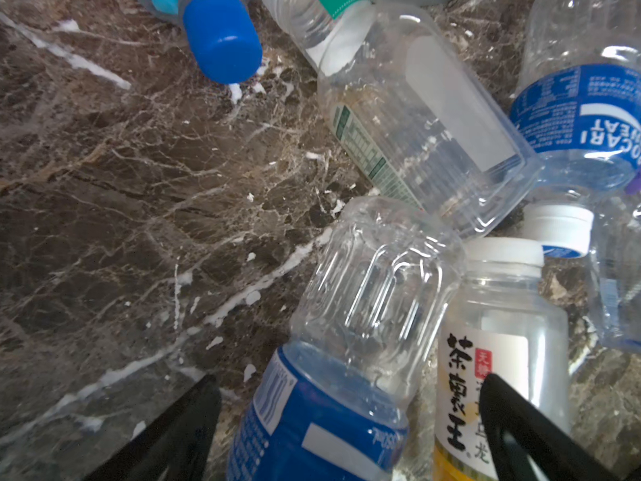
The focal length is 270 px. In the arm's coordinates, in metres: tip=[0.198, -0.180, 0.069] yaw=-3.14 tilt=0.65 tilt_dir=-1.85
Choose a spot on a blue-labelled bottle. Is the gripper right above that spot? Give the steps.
Blue-labelled bottle: pixel (324, 419)
Going straight down, the gripper lands at: (344, 390)
Offset right in the picture: about -0.007 m
Offset up in the picture: about -0.007 m
Picture right, in the arm's axes = (cos(yaw), sin(yaw)) = (cos(-3.14), sin(-3.14)) = (-1.000, -0.002)
Picture up, in the arm's axes = (-sin(yaw), cos(yaw)) = (0.002, -1.000)
Move = offset right * picture right + offset up * picture up = -0.007 * (-1.000, -0.002) + (-0.007) * (0.002, -1.000) = (0.007, 0.007) m
New position = tip + move = (0.198, -0.180) + (0.007, 0.007) = (0.205, -0.173) m
Length of the move = sqrt(0.007^2 + 0.007^2) = 0.010 m
Lined up (within 0.02 m)? 0.010 < 0.02, so yes
